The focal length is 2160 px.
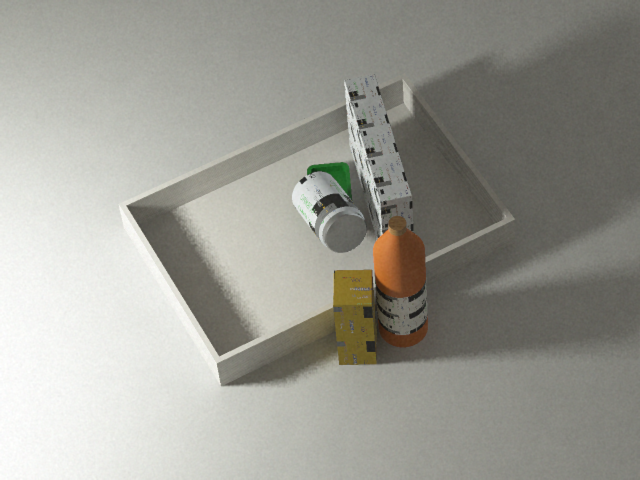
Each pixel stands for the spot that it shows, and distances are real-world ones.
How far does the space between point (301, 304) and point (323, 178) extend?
232 mm

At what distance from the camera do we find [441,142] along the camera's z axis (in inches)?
158.22

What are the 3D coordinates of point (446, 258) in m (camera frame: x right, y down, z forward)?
(0.225, 0.033, 3.840)

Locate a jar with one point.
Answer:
(329,212)

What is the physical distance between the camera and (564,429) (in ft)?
12.089

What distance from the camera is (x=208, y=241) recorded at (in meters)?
3.962

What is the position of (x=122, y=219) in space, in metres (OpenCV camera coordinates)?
(-0.363, -0.038, 3.970)

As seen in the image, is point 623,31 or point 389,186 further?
point 623,31

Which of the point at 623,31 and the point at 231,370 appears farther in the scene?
the point at 623,31

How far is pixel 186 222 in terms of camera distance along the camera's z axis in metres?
3.991

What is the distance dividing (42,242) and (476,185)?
2.648ft

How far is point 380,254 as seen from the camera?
361.9 cm

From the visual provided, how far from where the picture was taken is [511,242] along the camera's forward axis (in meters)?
3.910

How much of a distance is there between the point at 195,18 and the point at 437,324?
2.880 ft

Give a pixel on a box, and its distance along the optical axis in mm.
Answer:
[355, 317], 3666 mm

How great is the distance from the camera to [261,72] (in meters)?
4.196

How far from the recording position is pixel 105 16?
14.133 feet

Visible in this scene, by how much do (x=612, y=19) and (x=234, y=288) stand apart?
3.114ft
